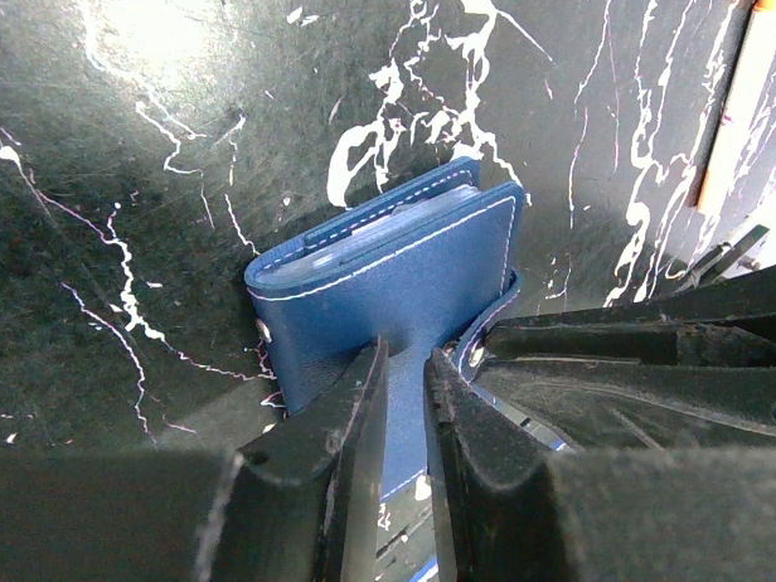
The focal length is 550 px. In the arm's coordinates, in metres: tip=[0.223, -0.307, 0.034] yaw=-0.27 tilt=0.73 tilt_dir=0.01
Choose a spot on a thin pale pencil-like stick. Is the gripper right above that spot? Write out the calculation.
Thin pale pencil-like stick: pixel (742, 97)
Spot straight below the gripper: (397, 346)
Offset right in the picture ≈ 0.226 m
Offset up in the picture ≈ 0.014 m
Picture right, in the arm's axes = (cos(yaw), sin(yaw)) = (cos(-0.27), sin(-0.27)) = (0.964, -0.267)
Picture up, in the arm's axes = (-sin(yaw), cos(yaw)) = (0.267, 0.964)
Move = offset right × picture right + offset up × picture up = 0.226 × (0.964, -0.267) + 0.014 × (0.267, 0.964) = (0.222, -0.047) m
Target = tip + move = (0.223, -0.307) + (0.222, -0.047) = (0.445, -0.354) m
Length of the move = √(0.222² + (-0.047)²) = 0.227 m
Lined up (within 0.02 m)? 0.227 ≥ 0.02, so no
